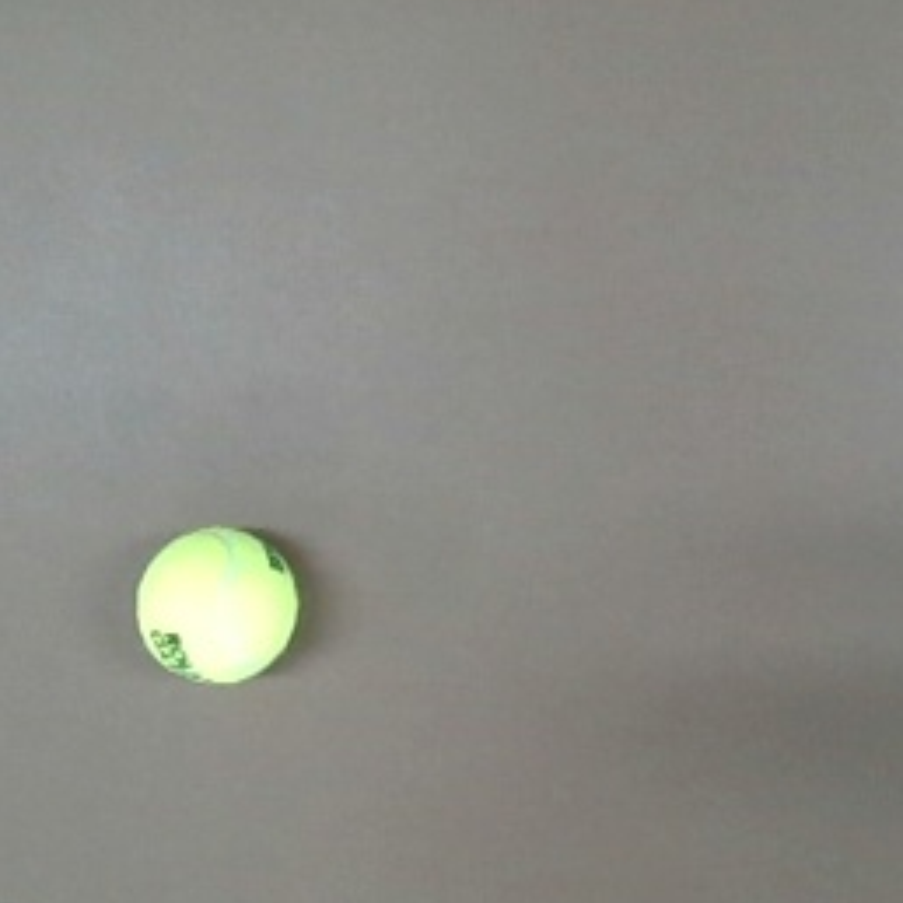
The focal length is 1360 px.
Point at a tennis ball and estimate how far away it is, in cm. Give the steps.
Position in the image: (218, 603)
Edge pixels: (160, 664), (276, 547)
Apparent span = sqrt((276 - 160)**2 + (664 - 547)**2) = 165 px
Actual span ~ 6.9 cm
Distance from the camera = focal length * actual span / apparent span = 1360 * 6.9 / 165 = 56.9 cm
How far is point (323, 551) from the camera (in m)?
0.624
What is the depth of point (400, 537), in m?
0.624
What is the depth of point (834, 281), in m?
0.616
